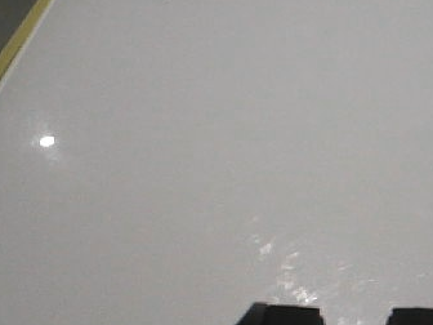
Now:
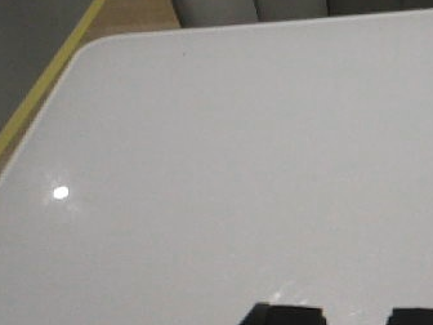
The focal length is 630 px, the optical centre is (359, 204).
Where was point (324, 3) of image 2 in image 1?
out of view
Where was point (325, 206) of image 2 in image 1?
[315, 159]
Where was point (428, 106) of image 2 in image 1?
[422, 55]
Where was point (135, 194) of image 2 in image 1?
[118, 145]
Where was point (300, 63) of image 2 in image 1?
[289, 9]
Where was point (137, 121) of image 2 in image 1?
[118, 69]
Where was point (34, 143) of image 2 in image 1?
[11, 91]
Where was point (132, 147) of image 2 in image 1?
[113, 96]
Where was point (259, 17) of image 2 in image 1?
out of view
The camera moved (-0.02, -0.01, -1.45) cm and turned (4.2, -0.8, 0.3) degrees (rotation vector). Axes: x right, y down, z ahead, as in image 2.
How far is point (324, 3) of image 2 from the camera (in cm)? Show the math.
Match in image 1: out of view, so can't triangulate
Depth by eye ~ 103.9 cm
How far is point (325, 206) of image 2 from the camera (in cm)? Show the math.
Match in image 1: (315, 159)
Lens distortion: small
Without the rotation = (315, 159) rotated by (-4.2, 0.8, -0.3) degrees = (324, 205)
Disparity in x = 324 - 325 = -1 px, too small to triangulate
Depth by eye ~ 53.5 cm
